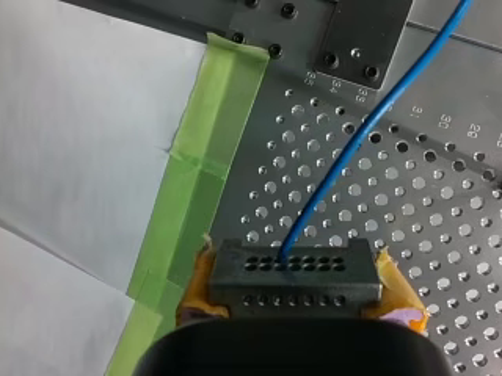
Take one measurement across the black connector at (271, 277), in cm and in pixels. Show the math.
Actual size ≈ 4.1 cm
Edges: (210, 277), (378, 277)
Size in pixels = 378 − 210 = 168 px
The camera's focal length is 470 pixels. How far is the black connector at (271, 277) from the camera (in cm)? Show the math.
Depth = focal length × actual size ÷ size in pixels = 470 × 4.1 ÷ 168 = 11.5 cm
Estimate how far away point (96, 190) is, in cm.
38.8
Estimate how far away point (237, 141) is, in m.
0.359
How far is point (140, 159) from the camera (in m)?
0.377
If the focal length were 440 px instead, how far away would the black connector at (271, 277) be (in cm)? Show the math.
Depth = focal length × actual size ÷ size in pixels = 440 × 4.1 ÷ 168 = 10.7 cm
